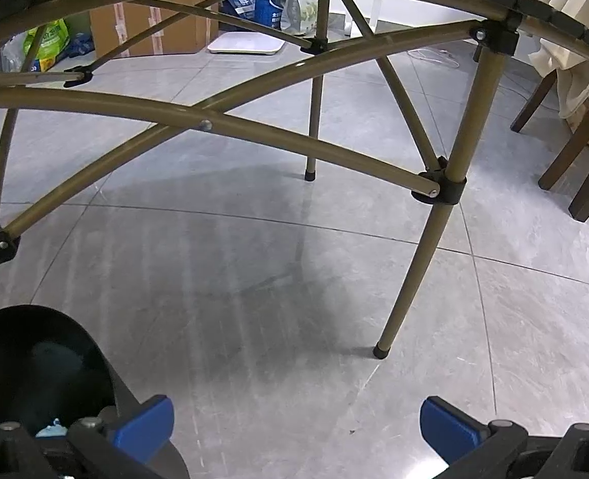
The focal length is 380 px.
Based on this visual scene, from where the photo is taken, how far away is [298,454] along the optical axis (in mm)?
434

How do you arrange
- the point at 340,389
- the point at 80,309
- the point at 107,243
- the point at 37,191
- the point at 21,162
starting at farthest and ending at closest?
the point at 21,162 → the point at 37,191 → the point at 107,243 → the point at 80,309 → the point at 340,389

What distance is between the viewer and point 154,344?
1.746 ft

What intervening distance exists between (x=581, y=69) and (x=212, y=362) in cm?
104.3

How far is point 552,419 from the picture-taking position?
1.543ft

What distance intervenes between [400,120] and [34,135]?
1155mm

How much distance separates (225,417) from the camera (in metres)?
0.464

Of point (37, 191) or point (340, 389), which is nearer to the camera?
point (340, 389)

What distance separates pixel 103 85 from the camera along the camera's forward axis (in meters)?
1.246

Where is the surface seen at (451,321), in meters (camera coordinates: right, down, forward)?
(0.267, 0.132, 0.594)

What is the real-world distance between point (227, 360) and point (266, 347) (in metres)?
0.060

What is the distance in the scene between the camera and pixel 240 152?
35.06 inches

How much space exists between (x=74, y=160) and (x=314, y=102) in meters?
0.647

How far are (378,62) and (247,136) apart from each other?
23.7cm

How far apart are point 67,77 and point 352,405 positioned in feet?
2.070

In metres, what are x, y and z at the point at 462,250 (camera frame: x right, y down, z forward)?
(0.336, 0.013, 0.715)

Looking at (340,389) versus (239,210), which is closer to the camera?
(340,389)

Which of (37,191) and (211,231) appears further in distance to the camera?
(37,191)

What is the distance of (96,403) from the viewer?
383mm

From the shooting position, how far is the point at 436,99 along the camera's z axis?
1249 mm

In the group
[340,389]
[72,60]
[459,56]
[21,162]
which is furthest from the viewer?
[459,56]

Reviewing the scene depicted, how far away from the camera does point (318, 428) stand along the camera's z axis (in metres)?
0.461

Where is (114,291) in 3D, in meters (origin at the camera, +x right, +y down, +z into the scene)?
(-0.308, 0.079, 0.595)
